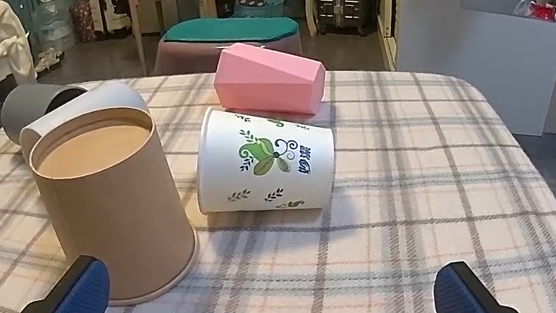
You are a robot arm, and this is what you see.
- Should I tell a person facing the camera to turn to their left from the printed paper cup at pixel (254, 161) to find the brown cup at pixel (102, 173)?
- No
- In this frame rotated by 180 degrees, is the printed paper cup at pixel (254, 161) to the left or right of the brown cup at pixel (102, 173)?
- Left
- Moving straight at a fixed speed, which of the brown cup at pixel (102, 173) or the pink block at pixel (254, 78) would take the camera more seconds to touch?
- The pink block
